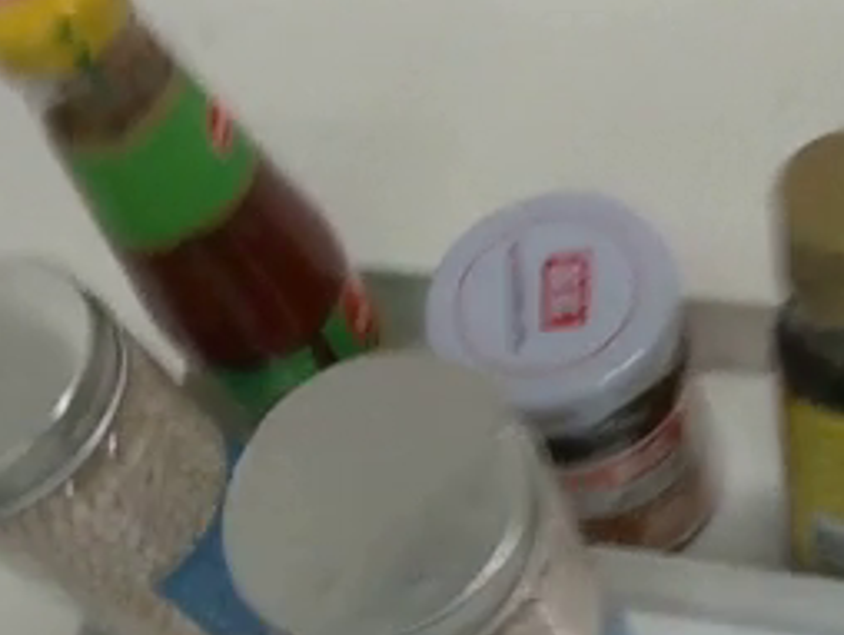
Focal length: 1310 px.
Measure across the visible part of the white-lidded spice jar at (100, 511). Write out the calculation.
Actual size ≈ 5.1 cm
Opposite edges: (51, 579), (184, 397)
Size in the image = √((184 − 51)² + (579 − 397)²) = 225 px
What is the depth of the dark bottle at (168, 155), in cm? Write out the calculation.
Actual size ≈ 3.6 cm
Opposite edges: (94, 212), (224, 114)
Size in the image = √((224 − 94)² + (212 − 114)²) = 163 px
Depth = focal length × actual size / size in the image = 1310 × 3.6 / 163 = 28.9 cm
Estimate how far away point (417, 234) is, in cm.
44.4
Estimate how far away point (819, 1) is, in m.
0.450
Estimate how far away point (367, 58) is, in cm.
48.9
